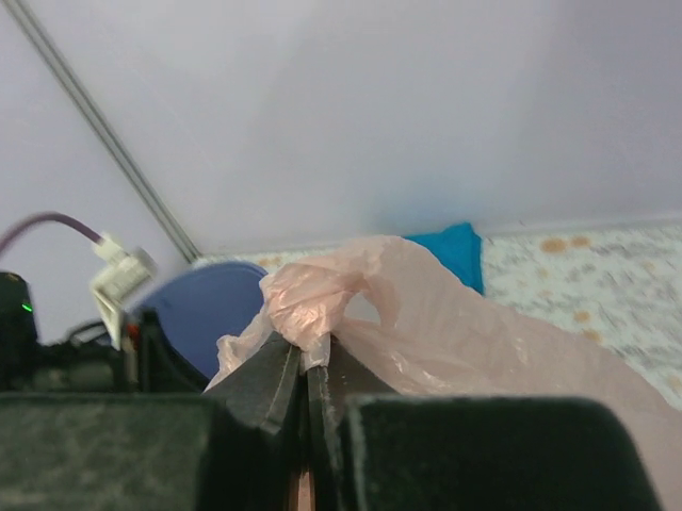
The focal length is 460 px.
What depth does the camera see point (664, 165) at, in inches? 28.2 in
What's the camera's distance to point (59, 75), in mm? 921 mm
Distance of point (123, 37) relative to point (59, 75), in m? 0.198 m
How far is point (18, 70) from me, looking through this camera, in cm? 86.0 cm
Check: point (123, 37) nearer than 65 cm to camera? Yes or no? No
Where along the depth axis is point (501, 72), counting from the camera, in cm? 69.2 cm
